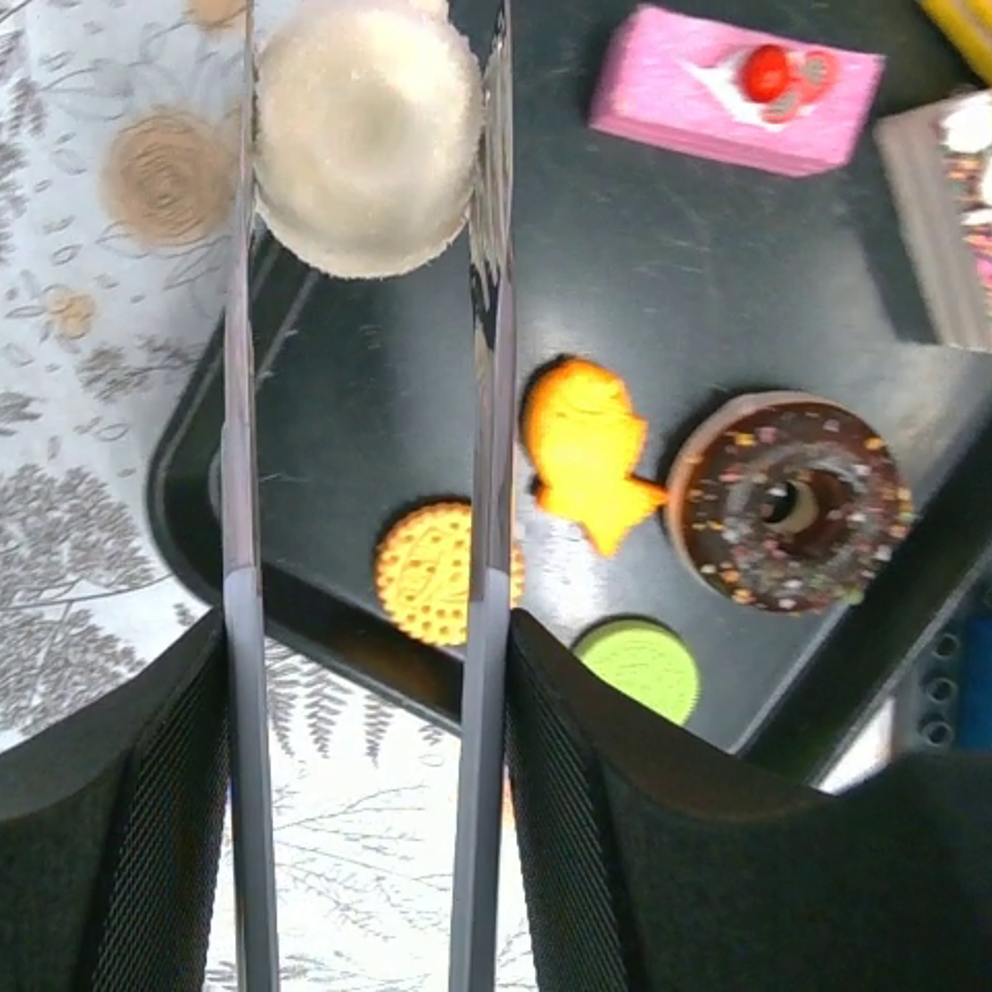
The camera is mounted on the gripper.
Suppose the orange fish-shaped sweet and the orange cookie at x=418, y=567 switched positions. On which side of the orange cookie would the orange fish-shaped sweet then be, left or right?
Left
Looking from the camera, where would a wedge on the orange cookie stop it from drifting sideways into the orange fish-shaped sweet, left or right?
Right
